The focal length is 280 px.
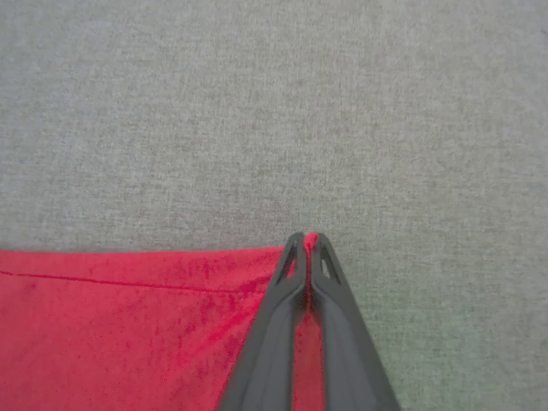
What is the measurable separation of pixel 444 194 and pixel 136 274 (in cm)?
13.7

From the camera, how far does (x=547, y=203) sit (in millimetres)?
119

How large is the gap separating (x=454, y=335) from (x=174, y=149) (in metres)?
0.149

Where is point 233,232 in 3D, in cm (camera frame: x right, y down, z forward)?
(-1.7, 1.2, 12.5)

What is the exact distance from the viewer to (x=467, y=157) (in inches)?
4.97

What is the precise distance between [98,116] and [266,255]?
4.24 inches

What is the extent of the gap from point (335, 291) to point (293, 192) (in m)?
0.061

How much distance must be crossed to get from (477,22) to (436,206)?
119 millimetres

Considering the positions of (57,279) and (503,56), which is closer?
(57,279)

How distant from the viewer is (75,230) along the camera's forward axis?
13.1 cm

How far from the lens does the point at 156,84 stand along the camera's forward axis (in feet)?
0.482

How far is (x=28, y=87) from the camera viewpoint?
154mm

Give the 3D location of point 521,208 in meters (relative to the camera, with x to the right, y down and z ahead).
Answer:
(0.118, 0.002, 0.119)

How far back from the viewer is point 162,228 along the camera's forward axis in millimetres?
128

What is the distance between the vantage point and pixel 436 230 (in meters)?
0.119

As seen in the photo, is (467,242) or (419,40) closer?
(467,242)

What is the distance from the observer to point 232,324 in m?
0.111

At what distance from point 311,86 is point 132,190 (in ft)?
0.321

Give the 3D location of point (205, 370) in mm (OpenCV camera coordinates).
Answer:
(-25, 61, 107)

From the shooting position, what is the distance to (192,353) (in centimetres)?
11.0

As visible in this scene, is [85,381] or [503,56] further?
[503,56]
